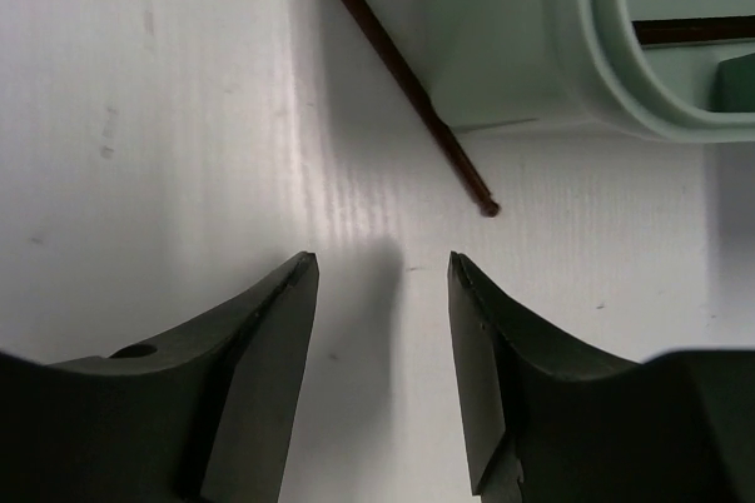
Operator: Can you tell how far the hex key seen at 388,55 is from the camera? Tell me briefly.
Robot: 6.8 inches from the camera.
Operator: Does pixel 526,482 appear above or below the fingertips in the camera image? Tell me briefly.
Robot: In the camera image, pixel 526,482 is below the fingertips.
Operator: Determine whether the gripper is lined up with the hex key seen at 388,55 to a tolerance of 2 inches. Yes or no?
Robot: Yes
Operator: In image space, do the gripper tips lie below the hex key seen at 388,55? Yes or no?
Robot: Yes.
